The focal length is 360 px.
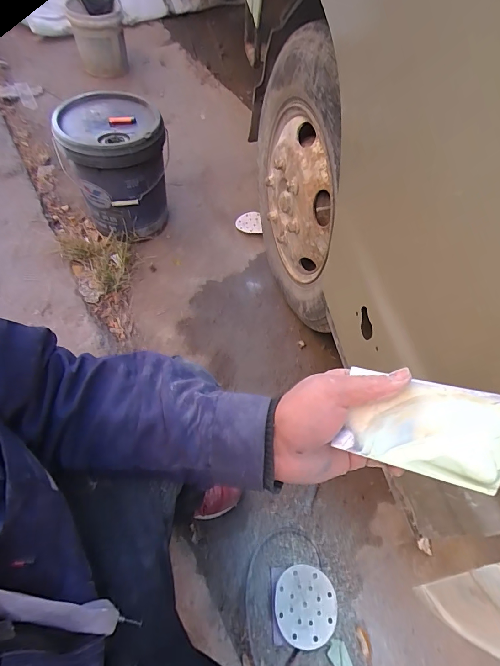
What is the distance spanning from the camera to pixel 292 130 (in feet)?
2.91

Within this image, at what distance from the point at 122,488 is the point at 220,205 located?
1.26m

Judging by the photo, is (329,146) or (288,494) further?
(288,494)

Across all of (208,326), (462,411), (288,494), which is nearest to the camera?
(462,411)

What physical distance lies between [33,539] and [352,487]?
0.80 m

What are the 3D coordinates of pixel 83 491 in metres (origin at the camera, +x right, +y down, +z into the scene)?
(-0.186, 0.177, 0.404)

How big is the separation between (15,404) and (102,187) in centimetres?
104.9

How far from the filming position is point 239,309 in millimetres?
1183

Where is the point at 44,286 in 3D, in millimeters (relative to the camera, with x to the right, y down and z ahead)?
(-670, -151, 1179)

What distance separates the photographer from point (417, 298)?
0.86 m

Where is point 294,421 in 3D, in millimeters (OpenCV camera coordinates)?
(36, 71, 292)

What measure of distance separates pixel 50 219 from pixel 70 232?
0.13 m

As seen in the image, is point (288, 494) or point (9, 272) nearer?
point (288, 494)

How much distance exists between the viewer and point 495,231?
759 millimetres

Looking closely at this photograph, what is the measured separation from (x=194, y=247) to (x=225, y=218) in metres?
0.19

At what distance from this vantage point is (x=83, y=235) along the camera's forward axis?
1326 mm

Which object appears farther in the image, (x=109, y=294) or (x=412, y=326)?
(x=109, y=294)

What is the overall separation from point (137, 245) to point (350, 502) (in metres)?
1.08

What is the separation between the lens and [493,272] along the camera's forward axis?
0.78 metres

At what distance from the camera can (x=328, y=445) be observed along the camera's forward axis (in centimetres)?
30.7

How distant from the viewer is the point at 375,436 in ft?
0.97

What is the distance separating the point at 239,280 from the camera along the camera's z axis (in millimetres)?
1263

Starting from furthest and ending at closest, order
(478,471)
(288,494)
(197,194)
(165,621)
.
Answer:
(197,194), (288,494), (165,621), (478,471)
